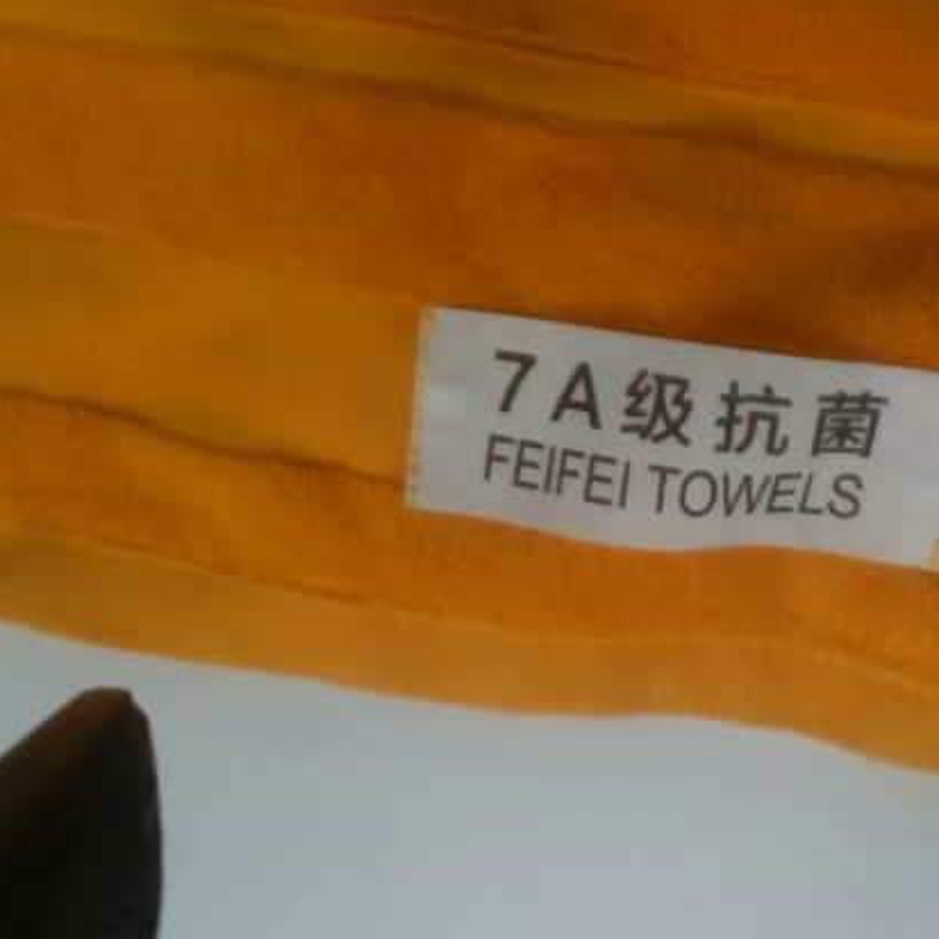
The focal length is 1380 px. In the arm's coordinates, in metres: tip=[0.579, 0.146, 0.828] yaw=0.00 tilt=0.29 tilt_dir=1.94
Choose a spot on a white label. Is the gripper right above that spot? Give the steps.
White label: at (601, 437)
Going straight down, the gripper lands at: (629, 537)
Offset right in the image ≈ -0.004 m
Offset up in the image ≈ 0.014 m
Image right, in the arm's axes = (cos(yaw), sin(yaw)) = (cos(0.00), sin(0.00)) = (1.000, 0.000)
Image up, in the arm's axes = (-sin(yaw), cos(yaw)) = (0.000, 1.000)
Move = offset right * image right + offset up * image up = -0.004 * (1.000, 0.000) + 0.014 * (0.000, 1.000) = (-0.004, 0.014) m
New position = tip + move = (0.579, 0.146) + (-0.004, 0.014) = (0.575, 0.160) m
Length of the move = sqrt((-0.004)^2 + 0.014^2) = 0.015 m
Lined up (within 0.02 m)? 0.015 < 0.02, so yes
